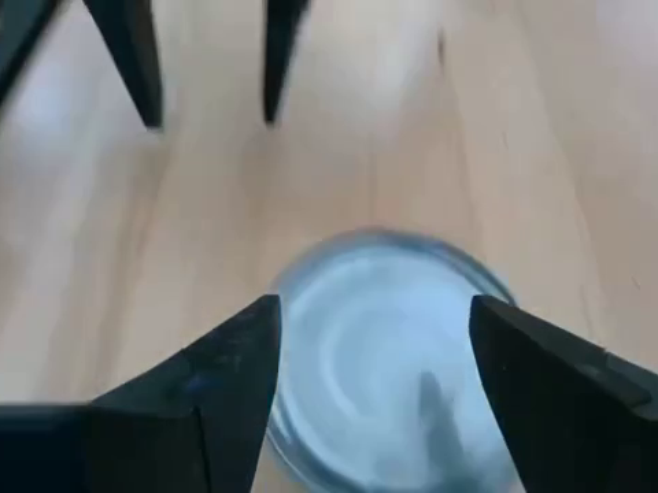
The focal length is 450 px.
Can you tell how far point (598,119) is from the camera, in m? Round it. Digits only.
0.23
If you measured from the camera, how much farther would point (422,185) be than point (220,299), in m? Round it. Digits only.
0.03
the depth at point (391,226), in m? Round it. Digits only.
0.19
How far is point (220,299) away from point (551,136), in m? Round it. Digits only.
0.18
